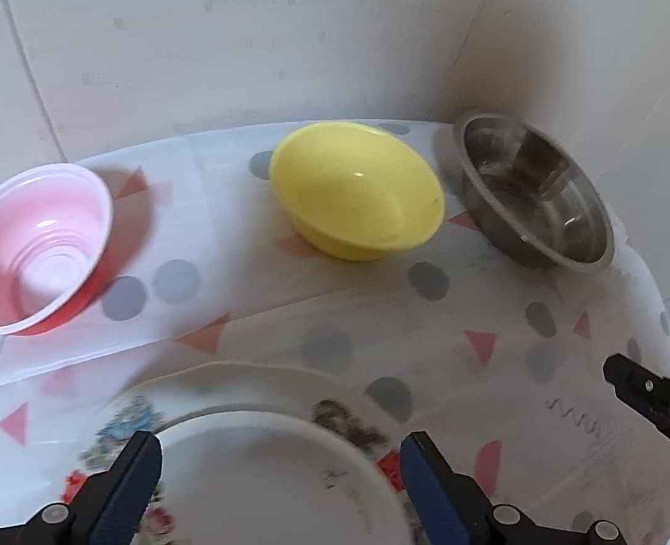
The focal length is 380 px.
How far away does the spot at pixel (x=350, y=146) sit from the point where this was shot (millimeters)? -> Around 275 mm.
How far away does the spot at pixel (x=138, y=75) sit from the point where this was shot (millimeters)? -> Around 228 mm.
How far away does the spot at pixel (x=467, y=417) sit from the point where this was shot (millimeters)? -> Around 217 mm.
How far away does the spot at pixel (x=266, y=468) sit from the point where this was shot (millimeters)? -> Around 162 mm.
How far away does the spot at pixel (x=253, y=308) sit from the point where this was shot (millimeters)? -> Around 220 mm.
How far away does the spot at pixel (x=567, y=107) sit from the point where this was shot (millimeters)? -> Around 487 mm.
